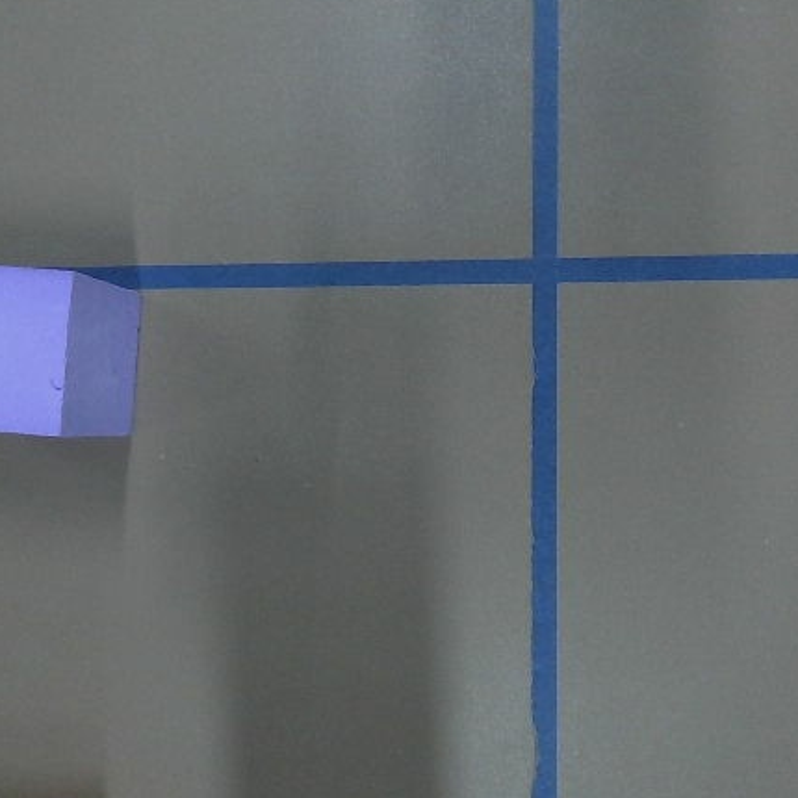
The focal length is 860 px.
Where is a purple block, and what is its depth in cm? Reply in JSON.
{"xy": [19, 351], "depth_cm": 31.0}
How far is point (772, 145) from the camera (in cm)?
34.6
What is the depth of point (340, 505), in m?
0.36
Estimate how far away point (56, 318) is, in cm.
31.0
